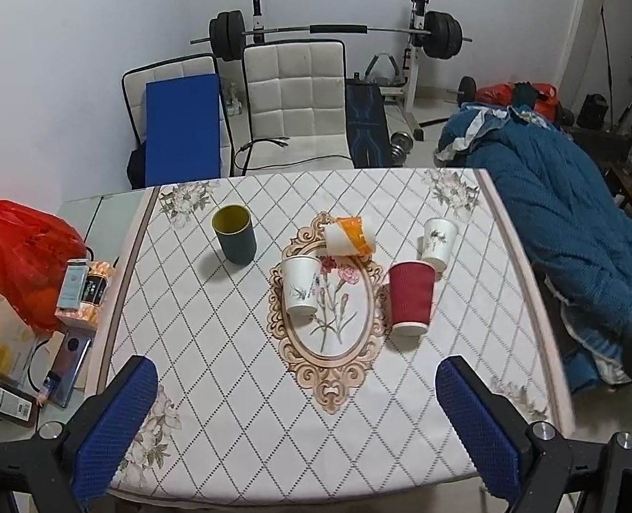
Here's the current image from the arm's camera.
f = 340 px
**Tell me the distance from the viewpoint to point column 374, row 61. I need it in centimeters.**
around 211.3 cm

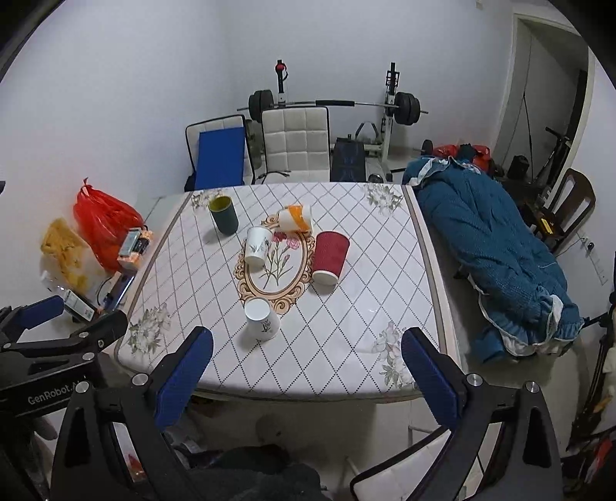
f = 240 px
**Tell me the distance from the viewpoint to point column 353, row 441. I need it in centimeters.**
around 88.0 cm

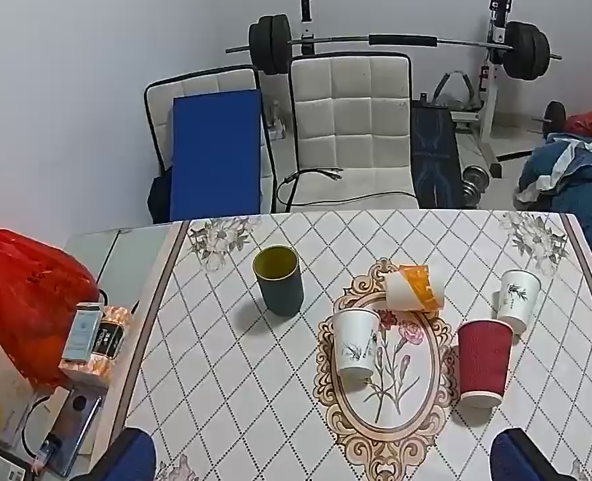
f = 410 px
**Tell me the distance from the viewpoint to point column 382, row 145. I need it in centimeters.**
around 141.6 cm

